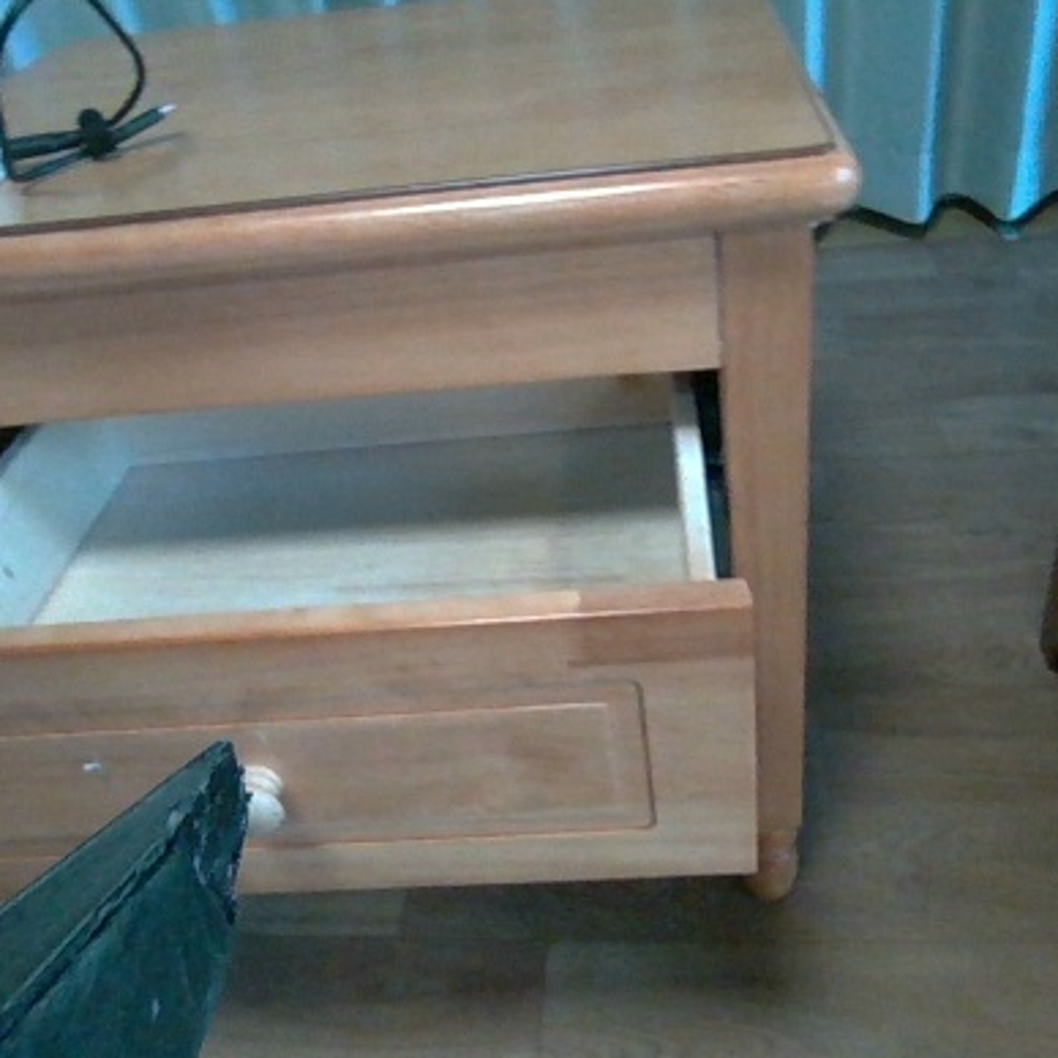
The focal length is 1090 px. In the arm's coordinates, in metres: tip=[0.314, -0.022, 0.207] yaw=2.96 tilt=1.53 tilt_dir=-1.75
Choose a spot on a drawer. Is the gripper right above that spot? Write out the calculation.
Drawer: at (415, 729)
Where the gripper would land: below the picture
Gap right in the picture ~ -0.091 m
Gap up in the picture ~ 0.215 m
Picture right, in the arm's axes = (cos(yaw), sin(yaw)) = (cos(2.96), sin(2.96)) = (-0.984, 0.181)
Picture up, in the arm's axes = (-sin(yaw), cos(yaw)) = (-0.181, -0.984)
Move = gap right * picture right + gap up * picture up = -0.091 * (-0.984, 0.181) + 0.215 * (-0.181, -0.984) = (0.051, -0.228) m
Target = tip + move = (0.314, -0.022) + (0.051, -0.228) = (0.365, -0.250) m
Length of the move = sqrt(0.051**2 + (-0.228)**2) = 0.234 m
Lined up (within 0.02 m)? 0.234 >= 0.02, so no
